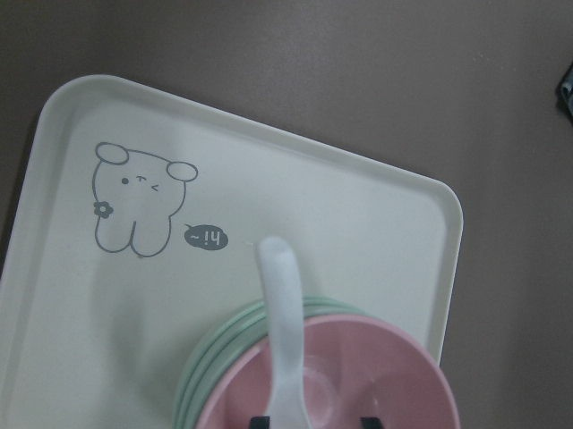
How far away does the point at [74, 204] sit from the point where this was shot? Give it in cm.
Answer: about 23.6 cm
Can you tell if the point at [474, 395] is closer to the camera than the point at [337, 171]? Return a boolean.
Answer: false
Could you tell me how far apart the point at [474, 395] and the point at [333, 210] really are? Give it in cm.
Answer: about 22.2 cm
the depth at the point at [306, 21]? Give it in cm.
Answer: about 29.9 cm
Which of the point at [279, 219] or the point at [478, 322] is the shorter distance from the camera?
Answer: the point at [279, 219]
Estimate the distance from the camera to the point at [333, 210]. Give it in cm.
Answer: about 30.8 cm
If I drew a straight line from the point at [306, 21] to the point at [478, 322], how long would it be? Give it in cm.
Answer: about 29.3 cm
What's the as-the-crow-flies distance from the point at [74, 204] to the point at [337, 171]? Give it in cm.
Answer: about 17.6 cm
